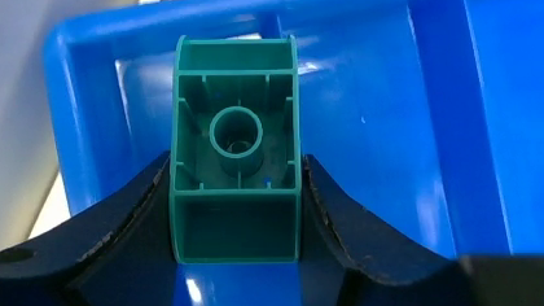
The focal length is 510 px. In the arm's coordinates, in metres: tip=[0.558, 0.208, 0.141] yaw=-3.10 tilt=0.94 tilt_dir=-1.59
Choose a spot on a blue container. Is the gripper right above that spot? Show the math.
Blue container: pixel (542, 122)
Where the gripper would land: (239, 160)
Offset right in the image ≈ 0.174 m
Offset up in the image ≈ 0.015 m
Image right, in the arm's axes = (cos(yaw), sin(yaw)) = (cos(-3.10), sin(-3.10)) = (-0.999, -0.042)
Image up, in the arm's axes = (-sin(yaw), cos(yaw)) = (0.042, -0.999)
Move = offset right · image right + offset up · image up = 0.174 · (-0.999, -0.042) + 0.015 · (0.042, -0.999) = (-0.173, -0.022) m
Target = tip + move = (0.558, 0.208) + (-0.173, -0.022) = (0.385, 0.186) m
Distance to move = √((-0.173)² + (-0.022)²) = 0.174 m
Lined up (within 0.02 m)? 0.174 ≥ 0.02, so no
